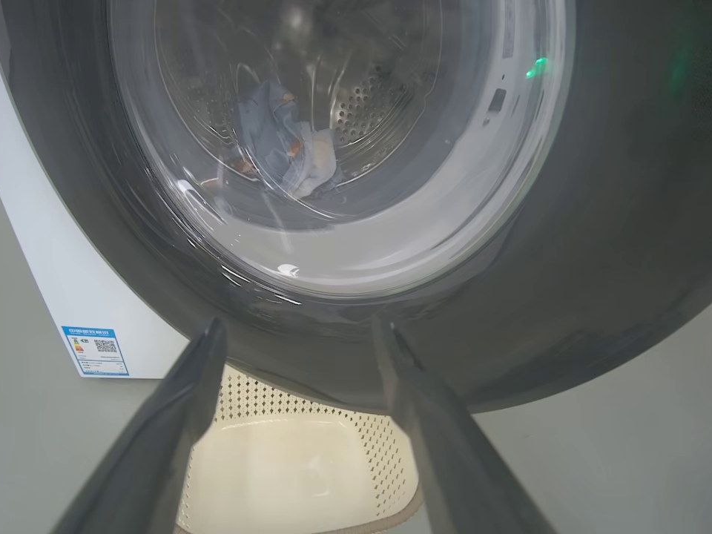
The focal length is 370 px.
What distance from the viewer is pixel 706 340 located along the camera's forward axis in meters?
0.894

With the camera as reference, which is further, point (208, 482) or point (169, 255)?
point (208, 482)

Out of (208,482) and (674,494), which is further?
(674,494)

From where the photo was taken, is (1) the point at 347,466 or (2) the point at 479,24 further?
(1) the point at 347,466

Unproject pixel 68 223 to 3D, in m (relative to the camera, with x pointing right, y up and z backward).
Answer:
(-0.285, 0.043, -0.320)

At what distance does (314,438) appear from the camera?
0.519 m

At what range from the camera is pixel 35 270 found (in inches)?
13.73

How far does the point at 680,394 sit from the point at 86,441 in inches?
39.67

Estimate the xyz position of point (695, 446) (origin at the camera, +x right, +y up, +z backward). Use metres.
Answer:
(0.561, -0.297, -0.640)

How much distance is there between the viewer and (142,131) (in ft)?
0.959

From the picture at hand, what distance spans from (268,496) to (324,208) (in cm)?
36.5

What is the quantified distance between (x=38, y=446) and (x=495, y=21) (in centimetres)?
68.9

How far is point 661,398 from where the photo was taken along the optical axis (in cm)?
71.4

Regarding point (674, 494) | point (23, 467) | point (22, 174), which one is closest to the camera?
point (22, 174)

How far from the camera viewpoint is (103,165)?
0.906 feet

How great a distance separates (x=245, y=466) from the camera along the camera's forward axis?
465 mm

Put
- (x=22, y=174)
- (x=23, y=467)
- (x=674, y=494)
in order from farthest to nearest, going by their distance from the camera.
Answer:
(x=674, y=494) → (x=23, y=467) → (x=22, y=174)

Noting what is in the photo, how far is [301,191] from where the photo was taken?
404 mm

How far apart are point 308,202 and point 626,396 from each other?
2.252ft

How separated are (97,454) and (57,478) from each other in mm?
48

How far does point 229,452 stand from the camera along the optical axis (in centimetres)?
47.4

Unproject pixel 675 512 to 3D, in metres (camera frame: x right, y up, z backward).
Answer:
(0.453, -0.348, -0.543)

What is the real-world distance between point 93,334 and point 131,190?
0.241 metres
